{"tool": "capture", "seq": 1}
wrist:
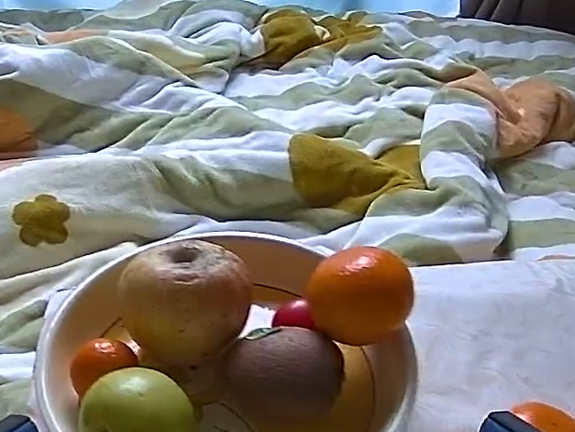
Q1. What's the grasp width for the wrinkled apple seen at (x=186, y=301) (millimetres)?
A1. The real-world width of the wrinkled apple seen at (x=186, y=301) is close to 68 mm.

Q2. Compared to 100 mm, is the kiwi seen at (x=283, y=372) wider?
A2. no

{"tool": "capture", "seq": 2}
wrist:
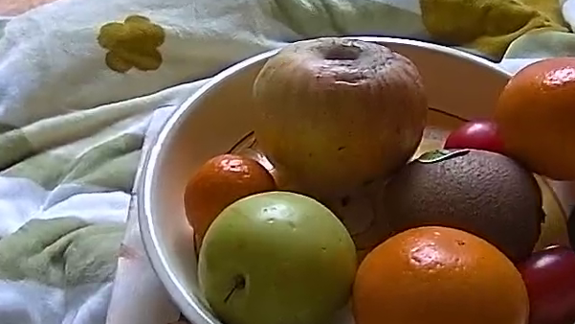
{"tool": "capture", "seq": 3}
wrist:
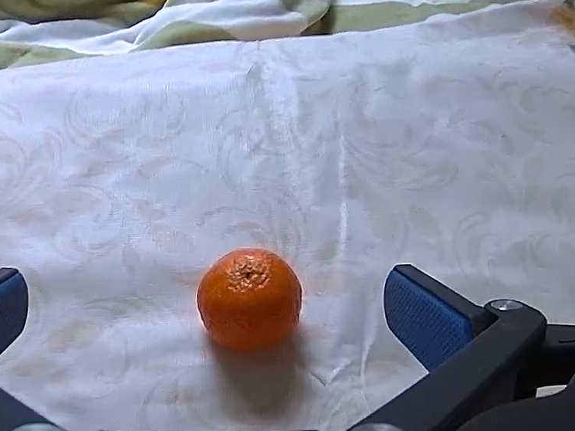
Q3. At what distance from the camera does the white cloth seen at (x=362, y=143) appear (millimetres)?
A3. The distance between the lens and the white cloth seen at (x=362, y=143) is 253 mm.

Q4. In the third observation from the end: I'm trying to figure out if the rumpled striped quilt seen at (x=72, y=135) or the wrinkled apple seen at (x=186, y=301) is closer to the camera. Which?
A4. Of the rumpled striped quilt seen at (x=72, y=135) and the wrinkled apple seen at (x=186, y=301), the shallower in depth is the wrinkled apple.

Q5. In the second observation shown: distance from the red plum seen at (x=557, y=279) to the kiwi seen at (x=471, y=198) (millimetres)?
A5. Between the red plum seen at (x=557, y=279) and the kiwi seen at (x=471, y=198), the distance is 43 mm.

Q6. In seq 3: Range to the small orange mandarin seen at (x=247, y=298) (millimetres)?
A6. The small orange mandarin seen at (x=247, y=298) appears at a camera distance of 180 mm.

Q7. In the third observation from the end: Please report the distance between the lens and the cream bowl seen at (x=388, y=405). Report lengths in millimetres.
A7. Along the camera's viewing axis, the cream bowl seen at (x=388, y=405) is 342 mm out.

